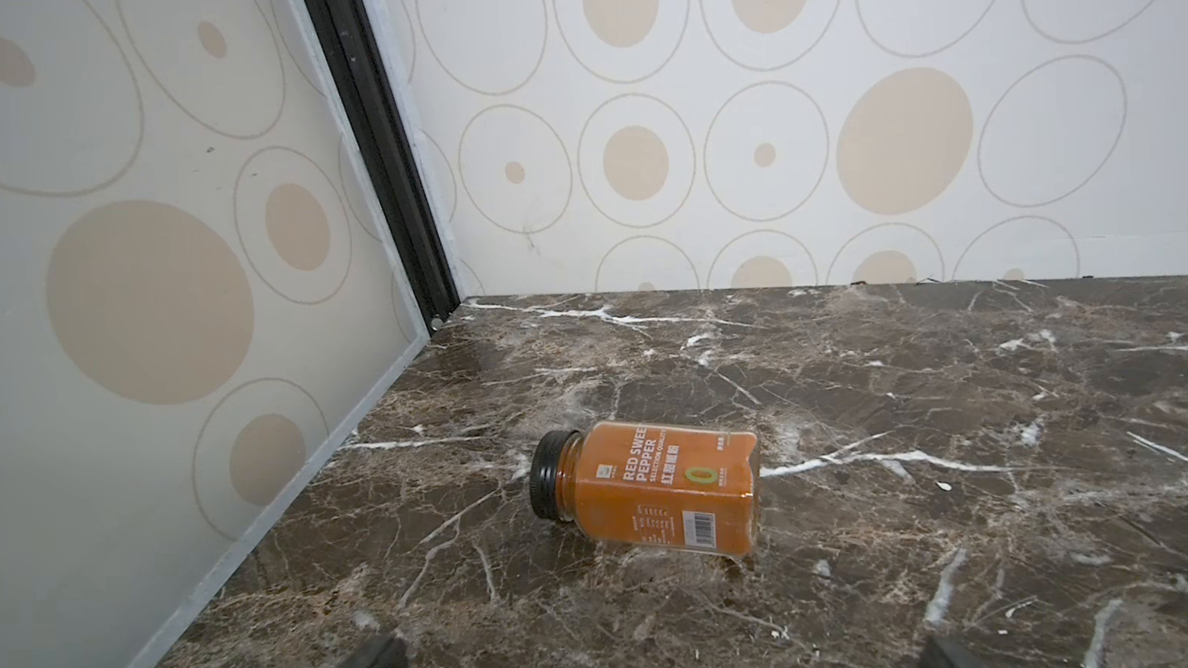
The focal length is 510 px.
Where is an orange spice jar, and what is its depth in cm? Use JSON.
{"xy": [647, 491], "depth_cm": 22.7}
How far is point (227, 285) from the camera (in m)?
0.33
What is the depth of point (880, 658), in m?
0.20
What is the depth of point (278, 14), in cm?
36.8
